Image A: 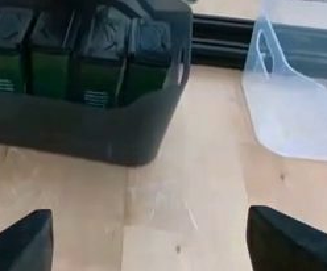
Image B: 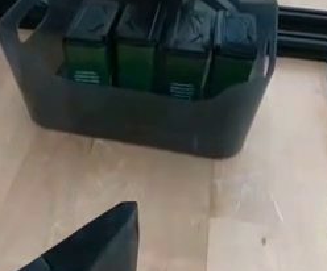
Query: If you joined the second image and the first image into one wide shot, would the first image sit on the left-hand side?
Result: no
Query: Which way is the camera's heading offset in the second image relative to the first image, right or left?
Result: left
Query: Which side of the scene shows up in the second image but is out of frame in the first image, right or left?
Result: left
